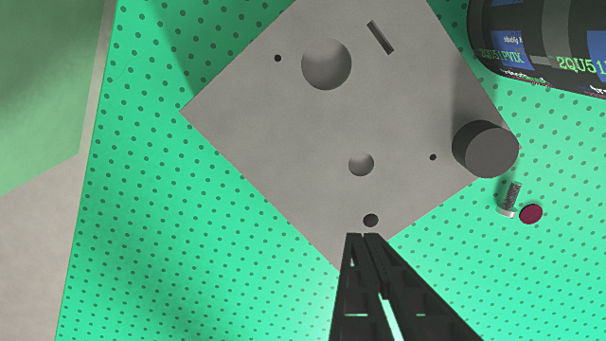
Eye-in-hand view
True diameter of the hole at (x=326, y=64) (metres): 0.030
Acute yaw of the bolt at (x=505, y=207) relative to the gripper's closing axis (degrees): 83
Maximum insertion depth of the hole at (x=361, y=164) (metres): 0.004
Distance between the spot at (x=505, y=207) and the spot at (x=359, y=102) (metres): 0.159
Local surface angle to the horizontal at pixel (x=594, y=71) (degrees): 90
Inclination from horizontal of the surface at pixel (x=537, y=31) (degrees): 90
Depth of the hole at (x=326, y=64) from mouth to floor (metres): 0.007
